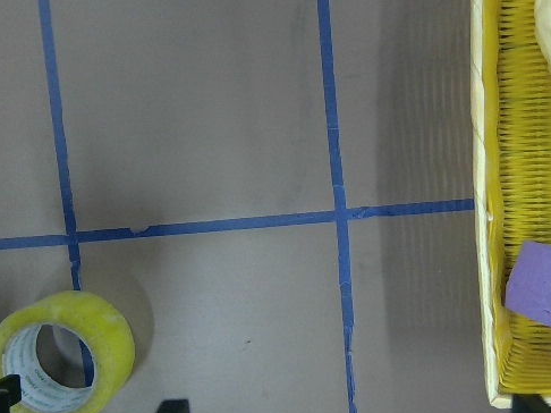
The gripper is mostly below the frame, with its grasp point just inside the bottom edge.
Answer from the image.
The distance separating the tape at 52,405 from the fingertips is 39.4 centimetres.
